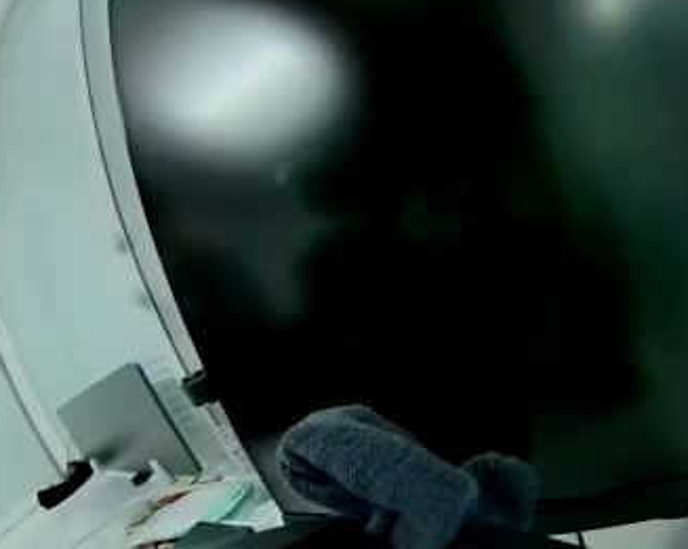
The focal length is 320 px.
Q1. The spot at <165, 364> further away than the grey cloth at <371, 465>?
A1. yep

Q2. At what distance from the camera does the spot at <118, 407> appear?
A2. approx. 58.0 centimetres

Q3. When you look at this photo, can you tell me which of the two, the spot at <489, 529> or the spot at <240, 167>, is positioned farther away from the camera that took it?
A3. the spot at <240, 167>

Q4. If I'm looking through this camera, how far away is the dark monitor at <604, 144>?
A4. approx. 8.3 centimetres

